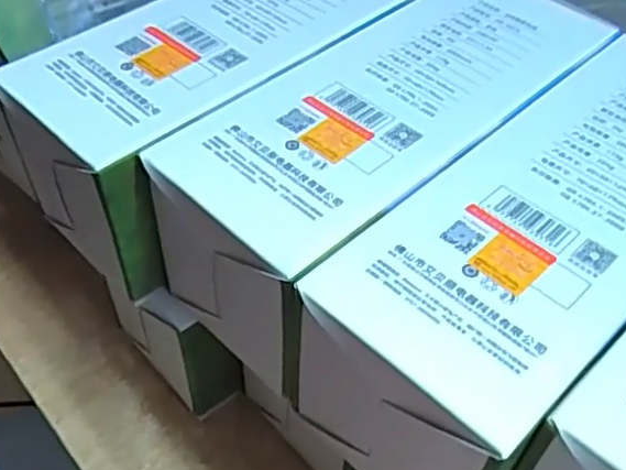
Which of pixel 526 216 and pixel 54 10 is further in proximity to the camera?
pixel 54 10

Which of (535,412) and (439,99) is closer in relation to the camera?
(535,412)

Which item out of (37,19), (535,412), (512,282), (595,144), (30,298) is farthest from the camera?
(30,298)

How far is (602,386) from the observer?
164 mm

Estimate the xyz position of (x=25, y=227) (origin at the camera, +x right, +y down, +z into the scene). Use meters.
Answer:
(-0.158, -0.004, 0.382)

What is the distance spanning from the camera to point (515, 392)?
0.541 feet

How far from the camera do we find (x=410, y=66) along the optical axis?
0.25 meters

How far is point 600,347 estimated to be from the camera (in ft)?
0.57

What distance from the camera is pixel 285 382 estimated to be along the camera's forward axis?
0.23 m

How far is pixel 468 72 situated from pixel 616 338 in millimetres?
115

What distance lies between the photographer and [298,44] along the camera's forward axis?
25.8 cm

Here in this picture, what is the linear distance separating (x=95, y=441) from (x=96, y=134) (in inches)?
5.87

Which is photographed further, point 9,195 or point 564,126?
point 9,195

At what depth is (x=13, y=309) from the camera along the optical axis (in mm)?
347

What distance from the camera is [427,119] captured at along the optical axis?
233mm

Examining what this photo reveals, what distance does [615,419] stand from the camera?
159 mm

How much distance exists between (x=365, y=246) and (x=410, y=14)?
12.7 centimetres

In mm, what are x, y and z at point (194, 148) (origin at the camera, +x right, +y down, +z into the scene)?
(-37, -27, 218)

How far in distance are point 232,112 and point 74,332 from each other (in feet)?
0.55

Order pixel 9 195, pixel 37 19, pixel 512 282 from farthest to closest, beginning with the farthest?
pixel 9 195 → pixel 37 19 → pixel 512 282

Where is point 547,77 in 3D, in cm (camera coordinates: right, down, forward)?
(8.4, -5.6, 25.0)

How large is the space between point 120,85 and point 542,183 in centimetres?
14.3

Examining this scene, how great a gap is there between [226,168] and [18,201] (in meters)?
0.24
